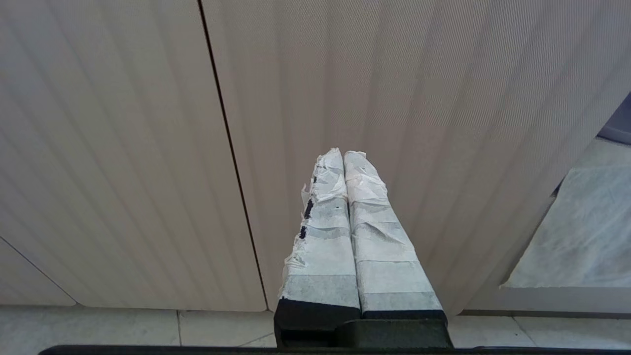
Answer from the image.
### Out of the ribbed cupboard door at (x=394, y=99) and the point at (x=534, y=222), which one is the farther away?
the point at (x=534, y=222)

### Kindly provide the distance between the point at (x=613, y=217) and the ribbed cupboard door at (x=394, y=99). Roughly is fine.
16 inches

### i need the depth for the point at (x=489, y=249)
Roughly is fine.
20 inches

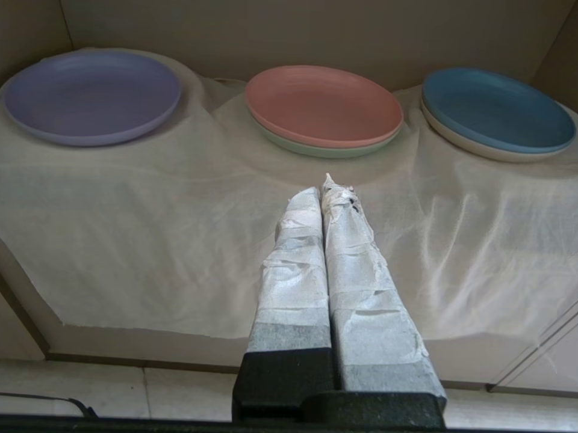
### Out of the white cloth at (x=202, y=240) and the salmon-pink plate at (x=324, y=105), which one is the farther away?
the salmon-pink plate

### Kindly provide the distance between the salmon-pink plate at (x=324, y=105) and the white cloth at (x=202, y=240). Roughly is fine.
9 inches

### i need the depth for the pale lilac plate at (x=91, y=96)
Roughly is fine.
19 inches

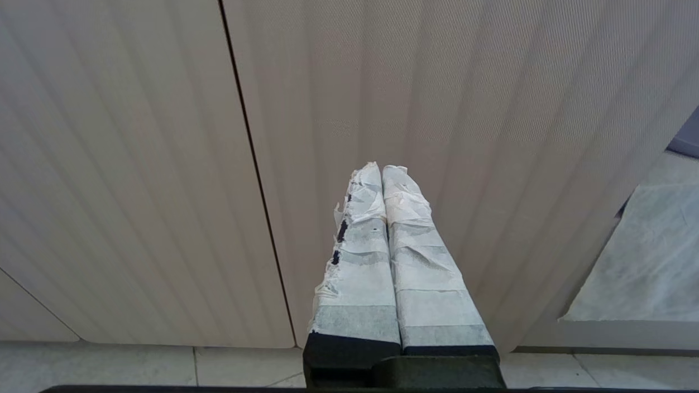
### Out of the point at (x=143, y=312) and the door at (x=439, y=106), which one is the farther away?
the point at (x=143, y=312)

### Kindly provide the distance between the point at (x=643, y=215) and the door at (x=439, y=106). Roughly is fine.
13 inches

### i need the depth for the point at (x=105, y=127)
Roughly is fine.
14 inches

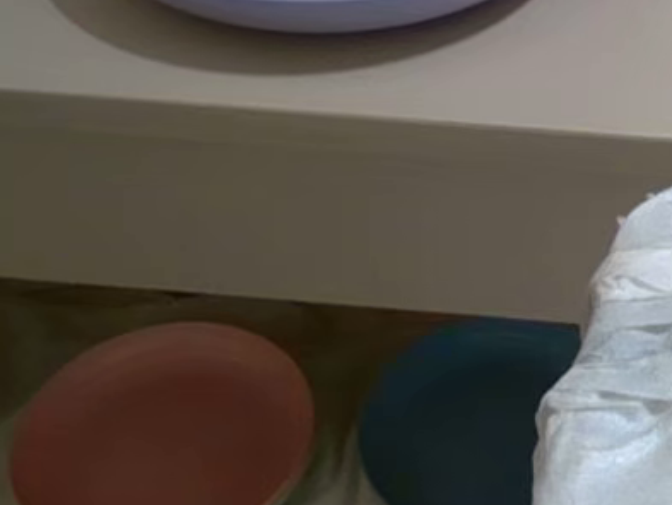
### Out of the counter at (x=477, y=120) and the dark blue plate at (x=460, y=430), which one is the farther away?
the dark blue plate

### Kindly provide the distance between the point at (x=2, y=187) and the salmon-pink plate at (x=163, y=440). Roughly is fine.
16 inches

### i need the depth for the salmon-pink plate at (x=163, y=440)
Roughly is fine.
32 inches

